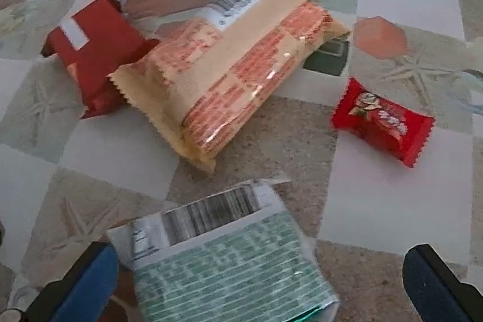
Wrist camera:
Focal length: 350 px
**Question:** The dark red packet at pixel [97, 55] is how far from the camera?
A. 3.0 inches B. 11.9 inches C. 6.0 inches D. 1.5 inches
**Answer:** C

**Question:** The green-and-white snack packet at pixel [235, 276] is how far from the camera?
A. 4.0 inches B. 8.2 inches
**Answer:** A

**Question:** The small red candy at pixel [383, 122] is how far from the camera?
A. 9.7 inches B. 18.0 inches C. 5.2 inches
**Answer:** C

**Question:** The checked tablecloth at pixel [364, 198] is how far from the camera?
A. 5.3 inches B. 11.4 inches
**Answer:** A

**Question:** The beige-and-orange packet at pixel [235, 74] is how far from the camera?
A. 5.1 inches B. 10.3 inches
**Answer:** A

